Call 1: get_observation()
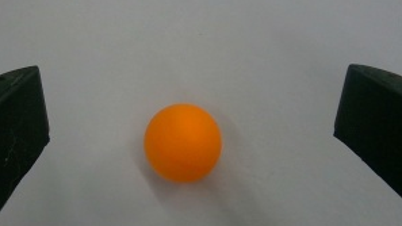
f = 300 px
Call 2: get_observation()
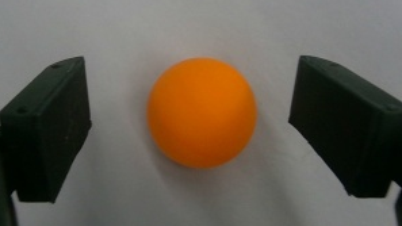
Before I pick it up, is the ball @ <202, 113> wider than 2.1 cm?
yes
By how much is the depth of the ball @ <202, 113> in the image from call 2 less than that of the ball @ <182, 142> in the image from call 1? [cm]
4.2 cm
